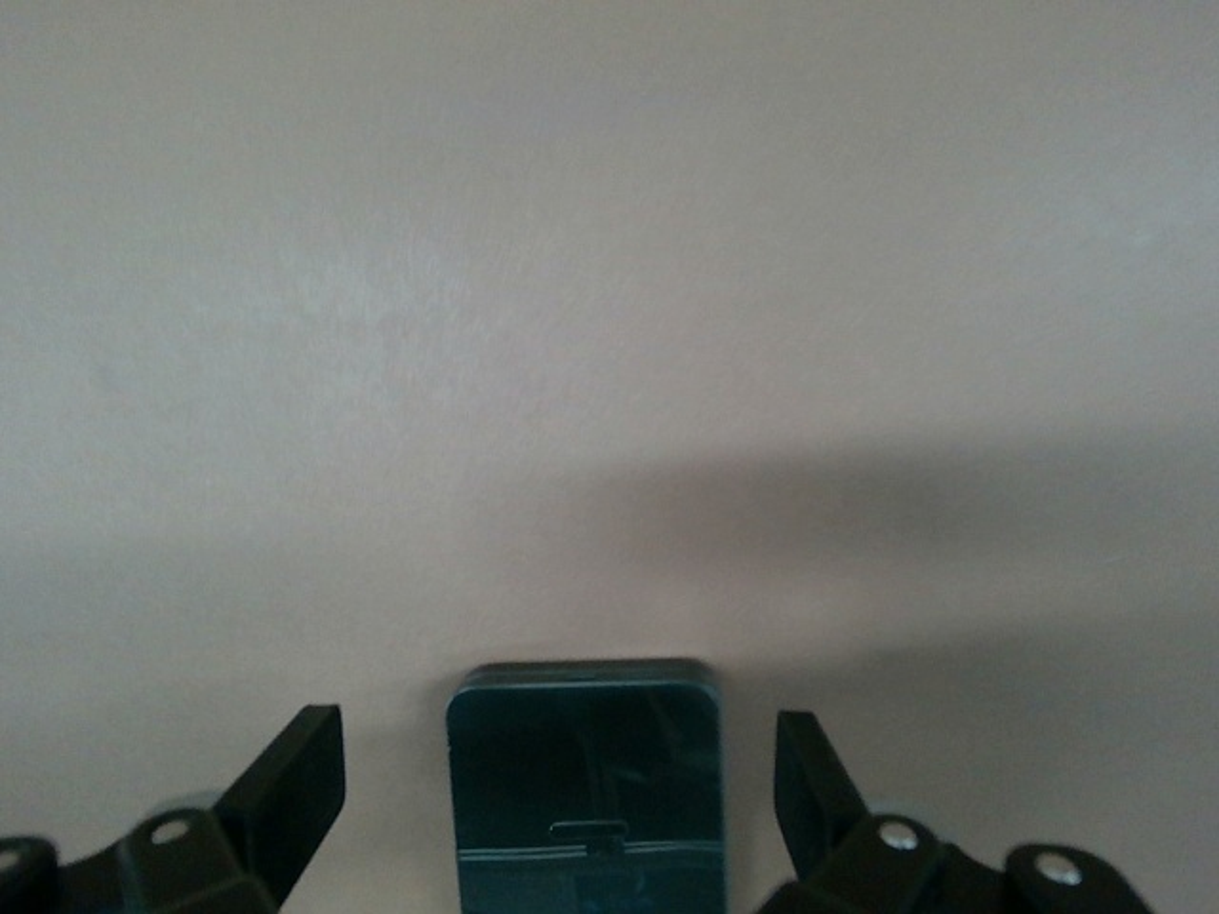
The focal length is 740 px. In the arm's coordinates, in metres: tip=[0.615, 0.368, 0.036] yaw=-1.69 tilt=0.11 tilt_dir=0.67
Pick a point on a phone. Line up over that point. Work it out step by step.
Phone: pixel (585, 775)
Spot straight below the gripper: (578, 691)
Offset right in the picture ≈ 0.001 m
Offset up in the picture ≈ -0.022 m
Picture right, in the arm's axes = (cos(yaw), sin(yaw)) = (cos(-1.69), sin(-1.69)) = (-0.119, -0.993)
Picture up, in the arm's axes = (-sin(yaw), cos(yaw)) = (0.993, -0.119)
Move = offset right × picture right + offset up × picture up = 0.001 × (-0.119, -0.993) + (-0.022) × (0.993, -0.119) = (-0.022, 0.002) m
New position = tip + move = (0.615, 0.368) + (-0.022, 0.002) = (0.593, 0.370) m
Distance to move = √((-0.022)² + 0.002²) = 0.022 m
Already lined up (within 0.02 m)? 0.022 ≥ 0.02, so no
